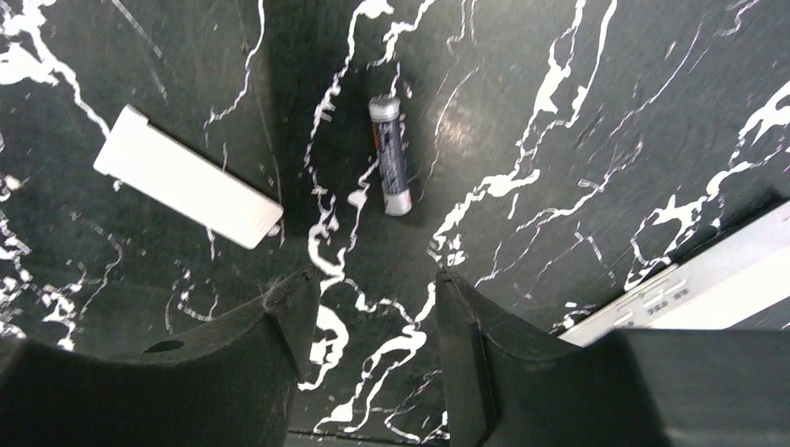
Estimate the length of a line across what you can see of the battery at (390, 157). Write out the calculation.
True size ≈ 4.4 cm
Edge pixels: (383, 94), (397, 216)
Size in pixels = √((397 - 383)² + (216 - 94)²) = 123 px
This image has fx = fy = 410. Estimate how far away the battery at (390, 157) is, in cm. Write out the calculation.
Depth = focal length · true size / size in pixels = 410 · 4.4 / 123 = 14.7 cm
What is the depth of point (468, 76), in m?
0.134
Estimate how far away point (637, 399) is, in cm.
3.3
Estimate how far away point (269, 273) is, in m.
0.177
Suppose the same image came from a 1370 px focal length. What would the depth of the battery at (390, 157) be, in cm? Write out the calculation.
Depth = focal length · true size / size in pixels = 1370 · 4.4 / 123 = 49.0 cm
